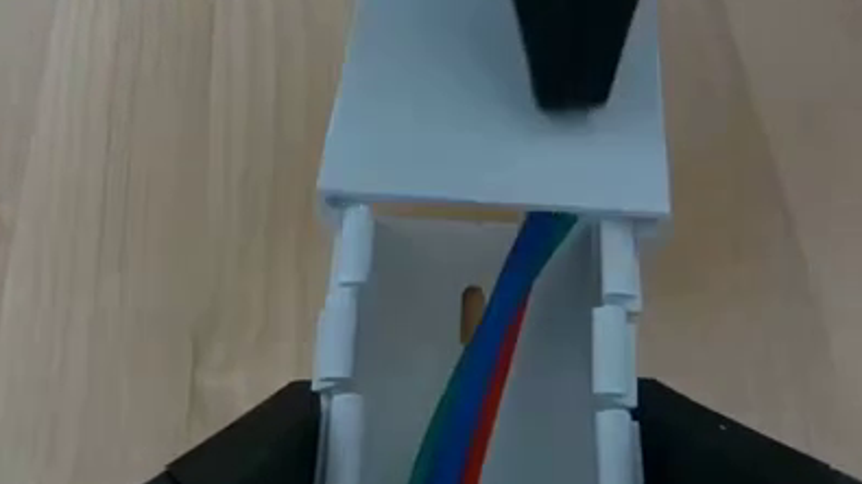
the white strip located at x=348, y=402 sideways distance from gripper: 0.8 inches to the left
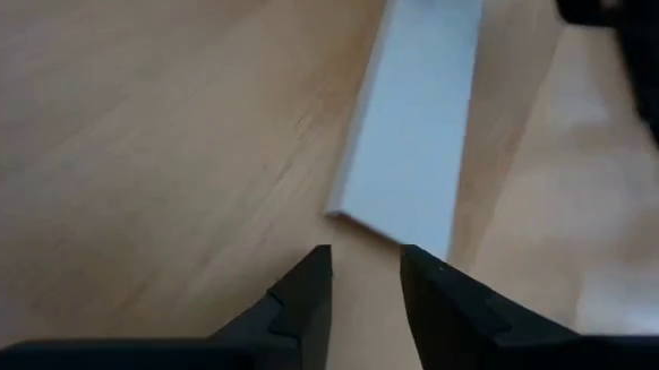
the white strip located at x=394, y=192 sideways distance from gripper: 0.4 inches to the right
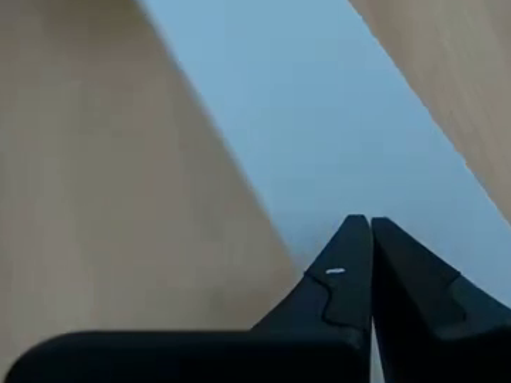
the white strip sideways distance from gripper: 0.7 inches to the left
